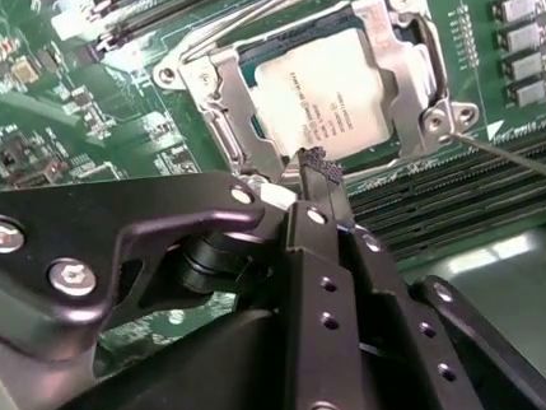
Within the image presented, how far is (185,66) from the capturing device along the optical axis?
16.9 cm

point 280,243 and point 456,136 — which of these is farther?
point 456,136

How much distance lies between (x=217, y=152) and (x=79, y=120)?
5.1 centimetres

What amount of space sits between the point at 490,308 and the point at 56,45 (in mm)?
187

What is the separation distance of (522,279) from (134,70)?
170mm

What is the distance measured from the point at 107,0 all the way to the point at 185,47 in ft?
0.09

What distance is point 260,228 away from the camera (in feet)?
0.39

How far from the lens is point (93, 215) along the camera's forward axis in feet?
0.28

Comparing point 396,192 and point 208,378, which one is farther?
point 396,192

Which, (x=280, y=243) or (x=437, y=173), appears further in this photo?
(x=437, y=173)

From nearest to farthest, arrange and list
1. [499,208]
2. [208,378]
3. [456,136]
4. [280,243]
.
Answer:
[208,378] < [280,243] < [456,136] < [499,208]

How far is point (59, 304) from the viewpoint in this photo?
0.07m

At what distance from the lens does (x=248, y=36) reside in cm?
16.6

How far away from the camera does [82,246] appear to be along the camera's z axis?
7.8 centimetres

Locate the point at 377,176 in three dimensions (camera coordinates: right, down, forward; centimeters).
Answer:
(4.1, -1.1, 19.8)

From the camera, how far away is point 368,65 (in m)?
0.17

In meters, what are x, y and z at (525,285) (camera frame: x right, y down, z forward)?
(0.101, 0.032, 0.200)

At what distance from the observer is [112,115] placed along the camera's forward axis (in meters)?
0.18

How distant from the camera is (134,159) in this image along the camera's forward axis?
192mm

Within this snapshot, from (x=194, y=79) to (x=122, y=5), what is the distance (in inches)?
1.24

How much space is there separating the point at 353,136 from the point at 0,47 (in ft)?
0.41

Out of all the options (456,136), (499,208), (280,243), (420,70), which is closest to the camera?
(280,243)

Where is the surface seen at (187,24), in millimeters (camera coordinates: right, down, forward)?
(-28, -59, 164)
